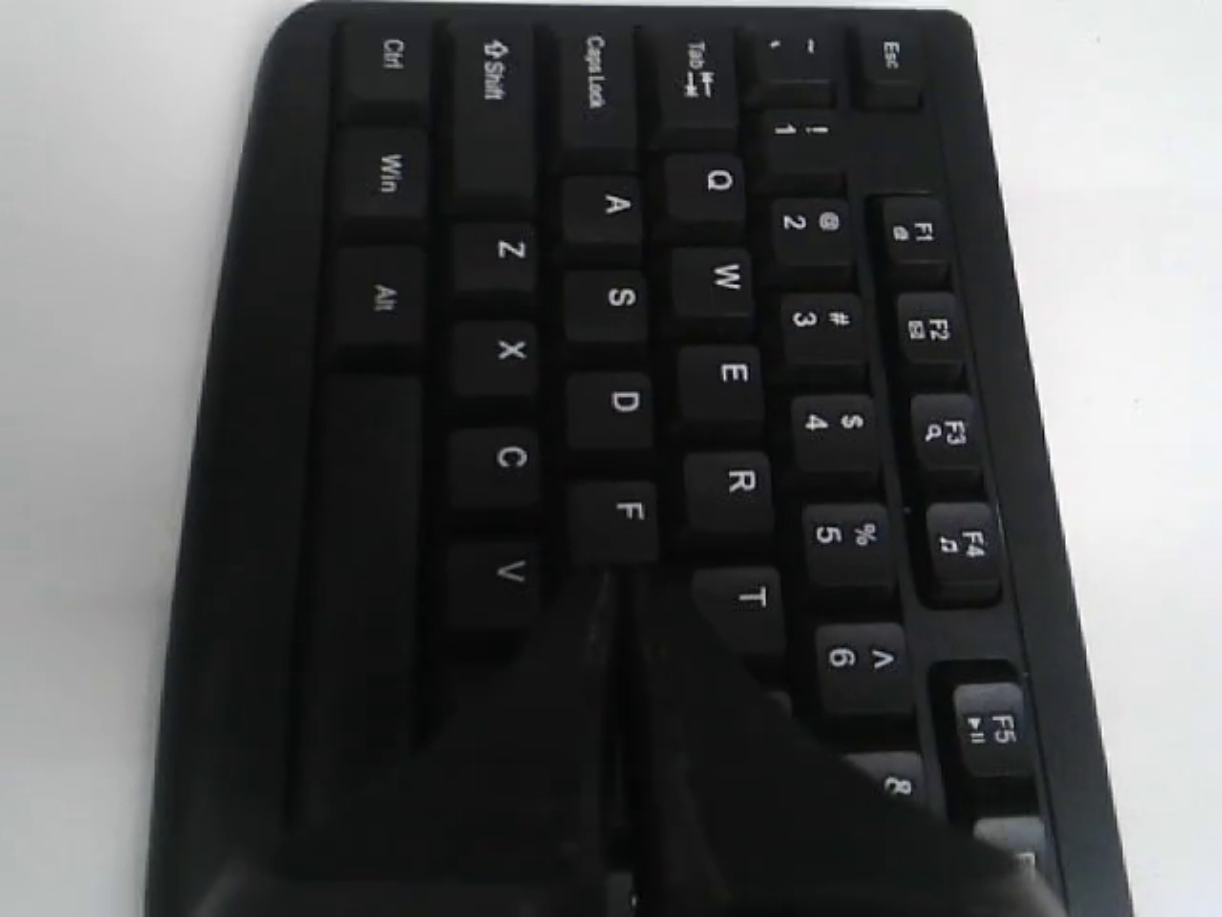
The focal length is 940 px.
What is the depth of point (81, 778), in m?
0.150
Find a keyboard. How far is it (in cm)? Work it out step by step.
Position in the image: (596, 287)
Edges: (193, 459), (1045, 459)
Apparent span = 1045 - 193 = 852 px
Physical span: about 14.3 cm
Distance = focal length * physical span / apparent span = 940 * 14.3 / 852 = 15.8 cm
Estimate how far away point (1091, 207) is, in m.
0.204
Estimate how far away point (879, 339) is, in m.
0.166
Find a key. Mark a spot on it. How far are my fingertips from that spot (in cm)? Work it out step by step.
Where the fingertips would meet: pixel (622, 683), depth: about 12.0 cm
Key: pixel (493, 86), depth: about 17.4 cm
Forward = object depth - fingertip depth = 17.4 - 12.0 = 5.4 cm
Right of the fingertips: about -2.3 cm
Down from the fingertips: about -9.5 cm
Distance = sqrt(forward^2 + right^2 + down^2) = sqrt(5.4^2 + (-2.3)^2 + (-9.5)^2) = 11.2 cm
